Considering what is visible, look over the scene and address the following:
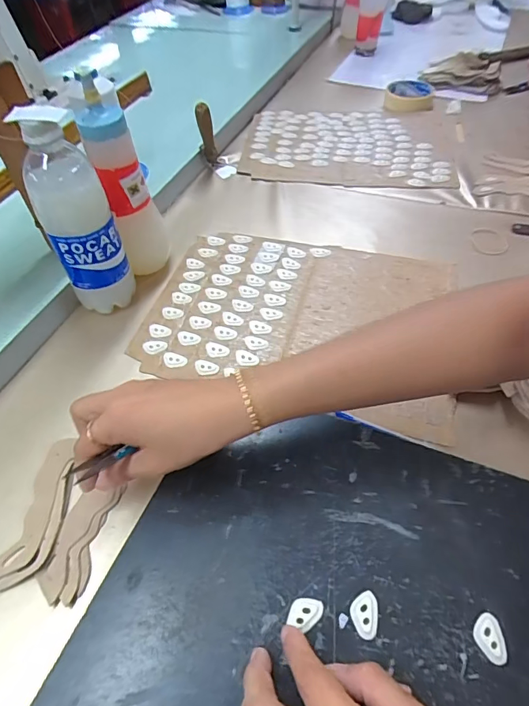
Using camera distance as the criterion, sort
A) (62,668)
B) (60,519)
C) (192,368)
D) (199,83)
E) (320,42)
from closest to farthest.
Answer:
(62,668) < (60,519) < (192,368) < (320,42) < (199,83)

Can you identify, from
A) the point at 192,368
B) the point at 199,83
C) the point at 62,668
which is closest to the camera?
the point at 62,668

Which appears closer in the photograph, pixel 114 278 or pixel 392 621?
pixel 392 621

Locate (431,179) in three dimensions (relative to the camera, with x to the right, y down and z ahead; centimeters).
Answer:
(24.1, -25.1, 63.8)

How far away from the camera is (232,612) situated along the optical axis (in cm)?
28.7

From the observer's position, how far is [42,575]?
0.323 m

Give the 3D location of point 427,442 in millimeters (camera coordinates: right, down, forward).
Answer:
(141, 77, 381)

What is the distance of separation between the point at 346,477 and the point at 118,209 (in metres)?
0.351

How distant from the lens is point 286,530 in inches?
12.51

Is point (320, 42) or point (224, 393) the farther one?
point (320, 42)

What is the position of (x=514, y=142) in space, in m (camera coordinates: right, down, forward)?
(0.391, -0.329, 0.693)

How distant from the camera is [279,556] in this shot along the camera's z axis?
30.7 centimetres

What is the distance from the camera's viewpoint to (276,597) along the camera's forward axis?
292 millimetres

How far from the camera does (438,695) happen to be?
25.7cm

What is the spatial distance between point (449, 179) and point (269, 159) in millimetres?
267

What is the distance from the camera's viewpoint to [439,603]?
0.286 m

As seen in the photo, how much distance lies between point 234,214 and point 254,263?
10.0 centimetres

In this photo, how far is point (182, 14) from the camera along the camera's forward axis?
109.1cm

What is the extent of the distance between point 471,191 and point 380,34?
0.606 meters

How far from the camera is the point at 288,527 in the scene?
31.9 cm

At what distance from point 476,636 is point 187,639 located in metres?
0.180

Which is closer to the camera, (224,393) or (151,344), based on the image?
(224,393)
